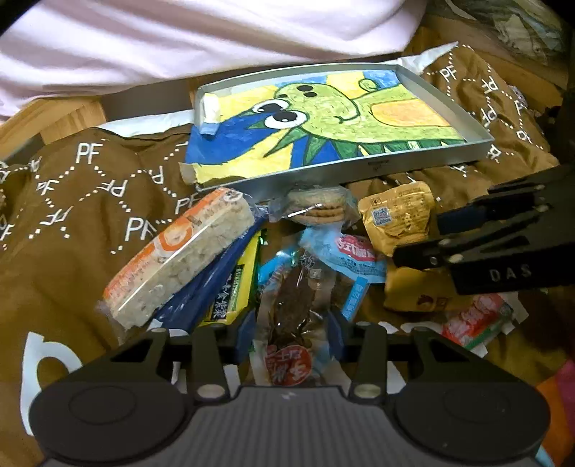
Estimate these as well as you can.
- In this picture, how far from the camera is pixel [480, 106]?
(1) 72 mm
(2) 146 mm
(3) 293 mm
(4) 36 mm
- (3) 293 mm
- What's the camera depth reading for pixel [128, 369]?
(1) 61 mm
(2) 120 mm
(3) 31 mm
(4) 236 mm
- (1) 61 mm
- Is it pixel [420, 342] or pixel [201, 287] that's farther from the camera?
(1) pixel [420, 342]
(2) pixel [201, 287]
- (2) pixel [201, 287]
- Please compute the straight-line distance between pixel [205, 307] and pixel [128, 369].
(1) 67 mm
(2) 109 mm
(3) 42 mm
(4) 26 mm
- (2) 109 mm
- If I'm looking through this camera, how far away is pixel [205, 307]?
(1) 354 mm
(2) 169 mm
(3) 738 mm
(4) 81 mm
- (2) 169 mm
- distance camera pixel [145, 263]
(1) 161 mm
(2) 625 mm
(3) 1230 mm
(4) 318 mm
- (1) 161 mm
